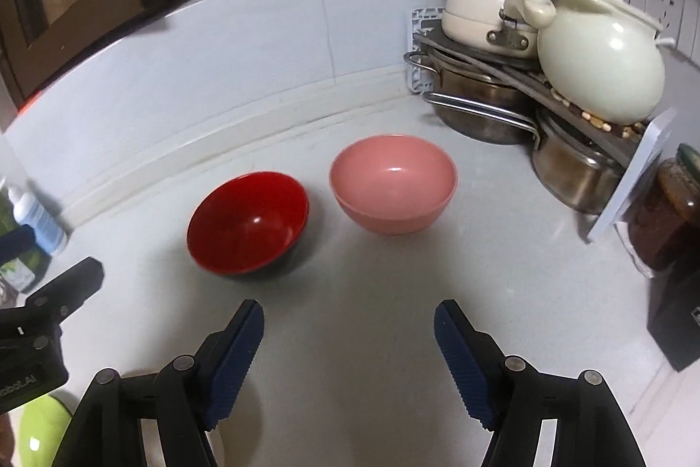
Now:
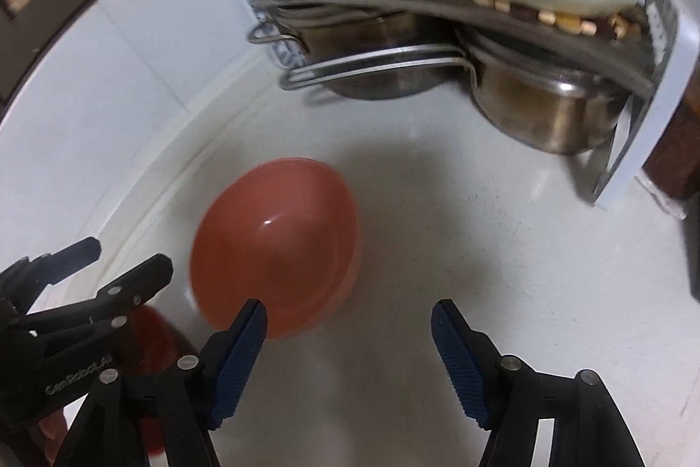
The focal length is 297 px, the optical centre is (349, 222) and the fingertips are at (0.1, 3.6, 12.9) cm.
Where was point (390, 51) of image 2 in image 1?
[492, 107]
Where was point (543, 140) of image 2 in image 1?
[567, 195]
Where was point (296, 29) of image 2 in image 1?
[440, 67]
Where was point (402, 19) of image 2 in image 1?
[509, 91]
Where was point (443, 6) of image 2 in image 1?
[535, 92]
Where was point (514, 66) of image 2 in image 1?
[563, 140]
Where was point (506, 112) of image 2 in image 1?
[549, 171]
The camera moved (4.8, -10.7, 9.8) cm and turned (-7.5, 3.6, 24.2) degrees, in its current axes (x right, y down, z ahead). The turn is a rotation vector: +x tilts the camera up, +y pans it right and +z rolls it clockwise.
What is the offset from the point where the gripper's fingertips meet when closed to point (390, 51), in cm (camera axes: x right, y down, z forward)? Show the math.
Match in image 1: (492, 107)
Lens distortion: too large to triangulate
Depth by eye ≈ 21.3 cm
Right of the camera ≈ 3.3 cm
Down from the camera ≈ -14.0 cm
From the fingertips = (right, down, depth) - fingertips = (3.3, -14.0, 21.3) - (0.1, 3.6, 12.9) = (3.2, -17.6, 8.4) cm
If I closed now, would that point be between the fingertips? no
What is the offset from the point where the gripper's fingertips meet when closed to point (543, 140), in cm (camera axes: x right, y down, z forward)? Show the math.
Match in image 1: (567, 195)
Lens distortion: too large to triangulate
Depth by eye ≈ 19.2 cm
Right of the camera ≈ 15.3 cm
Down from the camera ≈ -6.4 cm
From the fingertips = (right, down, depth) - fingertips = (15.3, -6.4, 19.2) - (0.1, 3.6, 12.9) = (15.2, -10.0, 6.3) cm
If I closed now, would that point be between the fingertips? no
